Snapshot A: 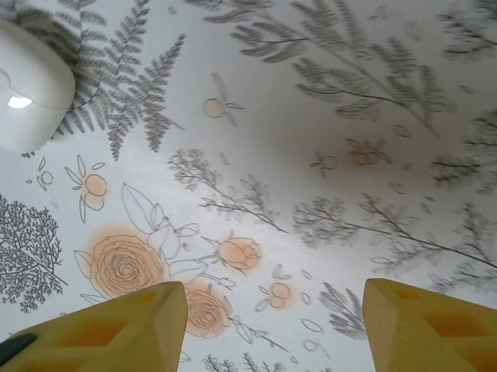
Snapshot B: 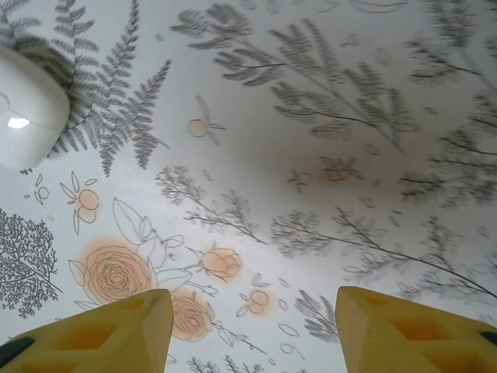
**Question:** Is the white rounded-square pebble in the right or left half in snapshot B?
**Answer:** Left

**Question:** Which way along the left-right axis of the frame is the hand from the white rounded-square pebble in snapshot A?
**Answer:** Right

